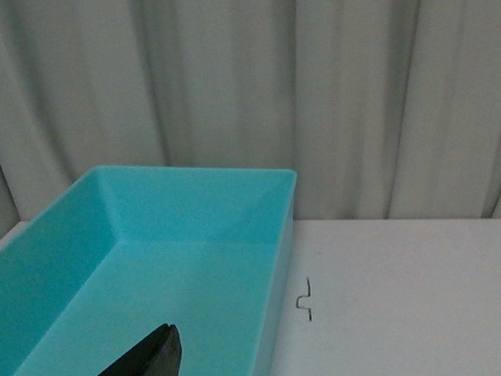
**How far in front of the end effector tip, along its axis, is the teal box seen at (280,250)?
Options: 66 inches | 11 inches | 36 inches | 19 inches**
11 inches

**What direction, left or right, puts the gripper in line with the teal box seen at (280,250)?
Options: right | left**
left

